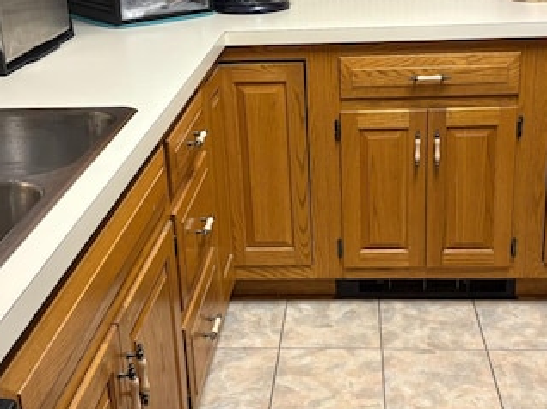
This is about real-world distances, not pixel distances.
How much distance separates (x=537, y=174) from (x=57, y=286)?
67.1 inches

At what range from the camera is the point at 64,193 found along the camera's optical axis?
120cm

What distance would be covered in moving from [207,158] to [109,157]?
0.87 meters

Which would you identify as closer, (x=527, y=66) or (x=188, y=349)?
(x=188, y=349)

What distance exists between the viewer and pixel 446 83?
7.62 ft

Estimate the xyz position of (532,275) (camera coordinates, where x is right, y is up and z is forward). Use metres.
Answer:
(0.80, -0.22, 2.55)

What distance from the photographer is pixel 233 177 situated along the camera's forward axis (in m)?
2.48

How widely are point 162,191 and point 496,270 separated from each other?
1295 millimetres

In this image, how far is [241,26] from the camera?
234 cm

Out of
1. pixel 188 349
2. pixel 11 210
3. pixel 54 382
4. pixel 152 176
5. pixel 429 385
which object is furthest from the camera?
pixel 429 385

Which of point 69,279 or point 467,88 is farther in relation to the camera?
point 467,88

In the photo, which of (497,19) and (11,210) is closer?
(11,210)

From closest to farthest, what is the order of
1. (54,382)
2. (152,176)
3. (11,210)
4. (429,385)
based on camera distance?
(54,382) → (11,210) → (152,176) → (429,385)

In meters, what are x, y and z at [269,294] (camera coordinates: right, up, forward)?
(-0.01, -0.29, 2.73)

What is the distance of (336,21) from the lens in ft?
7.72

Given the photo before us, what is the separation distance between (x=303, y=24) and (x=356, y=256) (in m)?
0.74

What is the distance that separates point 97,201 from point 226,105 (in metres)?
1.25

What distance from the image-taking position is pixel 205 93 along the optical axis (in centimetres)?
218

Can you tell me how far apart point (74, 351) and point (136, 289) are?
0.32 meters

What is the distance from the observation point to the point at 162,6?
2.43m

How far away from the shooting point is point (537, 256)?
252 cm

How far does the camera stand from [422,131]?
2.39m

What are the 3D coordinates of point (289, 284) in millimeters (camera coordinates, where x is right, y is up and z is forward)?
(54, -259, 2712)
